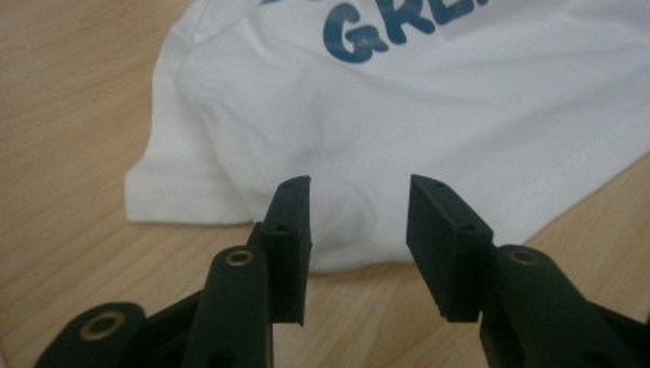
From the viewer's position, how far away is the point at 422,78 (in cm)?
19.4

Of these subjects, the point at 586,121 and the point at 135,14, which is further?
the point at 135,14

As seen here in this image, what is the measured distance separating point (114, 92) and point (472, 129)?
0.679 ft

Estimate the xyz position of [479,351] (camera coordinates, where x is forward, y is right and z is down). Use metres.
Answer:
(0.128, 0.060, 0.065)

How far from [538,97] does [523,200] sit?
68mm

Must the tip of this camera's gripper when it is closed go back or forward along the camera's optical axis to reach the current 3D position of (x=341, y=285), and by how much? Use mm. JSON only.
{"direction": "forward", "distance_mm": 28}

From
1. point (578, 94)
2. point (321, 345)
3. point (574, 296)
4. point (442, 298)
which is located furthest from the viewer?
point (578, 94)

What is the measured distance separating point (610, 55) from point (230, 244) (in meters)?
0.242

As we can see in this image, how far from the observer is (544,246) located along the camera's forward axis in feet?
0.481

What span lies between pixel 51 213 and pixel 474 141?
215mm

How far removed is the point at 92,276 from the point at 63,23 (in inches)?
7.44

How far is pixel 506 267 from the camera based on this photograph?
0.215ft

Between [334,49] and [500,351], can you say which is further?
[334,49]

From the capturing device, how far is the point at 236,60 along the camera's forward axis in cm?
19.0

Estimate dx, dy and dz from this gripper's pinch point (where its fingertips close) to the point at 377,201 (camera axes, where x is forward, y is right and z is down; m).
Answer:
(0.044, 0.015, 0.001)

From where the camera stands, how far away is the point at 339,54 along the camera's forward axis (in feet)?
0.657

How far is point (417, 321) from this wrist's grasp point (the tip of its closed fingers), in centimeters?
5.9

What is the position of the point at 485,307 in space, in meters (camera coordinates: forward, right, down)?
(0.073, 0.035, 0.027)

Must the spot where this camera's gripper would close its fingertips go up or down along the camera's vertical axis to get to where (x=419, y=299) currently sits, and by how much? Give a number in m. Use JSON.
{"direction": "down", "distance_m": 0.041}

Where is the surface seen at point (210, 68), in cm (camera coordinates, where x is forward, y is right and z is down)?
(18.7, -6.5, -6.5)

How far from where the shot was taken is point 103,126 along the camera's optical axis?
7.30 inches

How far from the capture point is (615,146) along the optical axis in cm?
16.9

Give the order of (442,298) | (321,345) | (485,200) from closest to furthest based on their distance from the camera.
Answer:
(442,298)
(321,345)
(485,200)

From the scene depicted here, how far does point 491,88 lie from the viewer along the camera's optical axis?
0.189 metres

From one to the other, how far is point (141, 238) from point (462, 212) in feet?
0.464

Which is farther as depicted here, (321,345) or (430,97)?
(430,97)

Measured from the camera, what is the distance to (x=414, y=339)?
13.1cm
